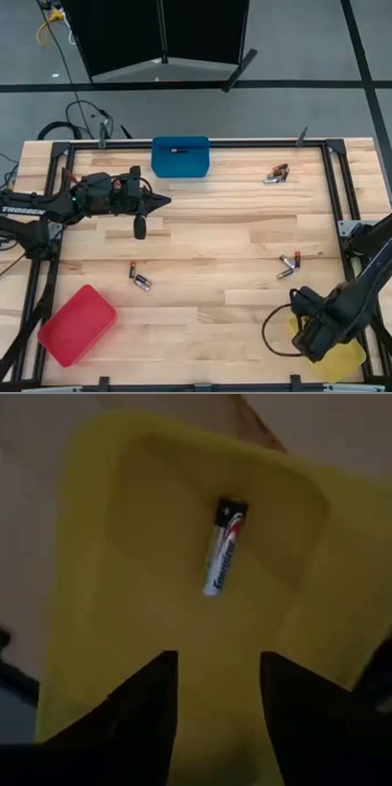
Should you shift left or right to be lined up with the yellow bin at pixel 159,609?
Going by the photo, left.
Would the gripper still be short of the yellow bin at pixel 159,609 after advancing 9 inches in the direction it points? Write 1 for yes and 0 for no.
0
